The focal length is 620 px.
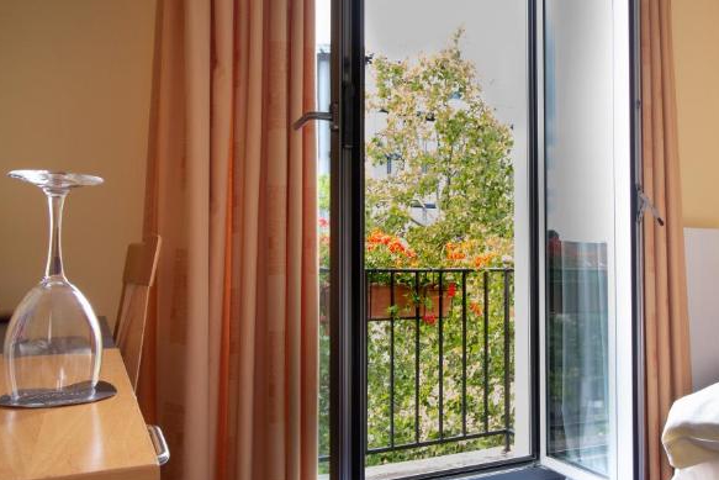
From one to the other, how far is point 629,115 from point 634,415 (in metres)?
1.10

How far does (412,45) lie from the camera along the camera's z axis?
9.80ft

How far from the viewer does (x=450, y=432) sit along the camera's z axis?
3666mm

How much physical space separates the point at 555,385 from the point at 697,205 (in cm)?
112

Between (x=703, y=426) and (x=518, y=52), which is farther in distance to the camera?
(x=518, y=52)

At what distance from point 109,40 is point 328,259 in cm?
98

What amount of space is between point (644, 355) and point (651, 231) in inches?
20.4

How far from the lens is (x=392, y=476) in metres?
2.62

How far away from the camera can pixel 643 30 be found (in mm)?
2496

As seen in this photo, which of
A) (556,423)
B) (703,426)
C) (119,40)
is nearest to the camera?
(703,426)

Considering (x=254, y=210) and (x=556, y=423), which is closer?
(x=254, y=210)

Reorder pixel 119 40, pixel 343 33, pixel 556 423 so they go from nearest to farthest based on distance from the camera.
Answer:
pixel 343 33, pixel 119 40, pixel 556 423

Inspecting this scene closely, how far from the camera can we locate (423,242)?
4040 mm

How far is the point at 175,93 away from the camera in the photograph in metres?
1.96

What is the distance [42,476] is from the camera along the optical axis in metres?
0.49

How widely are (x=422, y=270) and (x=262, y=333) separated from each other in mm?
1700

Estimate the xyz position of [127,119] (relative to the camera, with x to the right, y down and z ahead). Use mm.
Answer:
(-700, -372, 2103)

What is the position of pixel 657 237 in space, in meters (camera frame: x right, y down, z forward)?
(1.23, -0.01, 2.41)

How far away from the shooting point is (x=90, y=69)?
6.80 ft

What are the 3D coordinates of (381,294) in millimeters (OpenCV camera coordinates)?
(136, 304, 3481)

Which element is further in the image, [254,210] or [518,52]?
[518,52]

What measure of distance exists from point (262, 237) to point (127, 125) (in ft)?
1.82

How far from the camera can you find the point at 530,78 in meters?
2.79
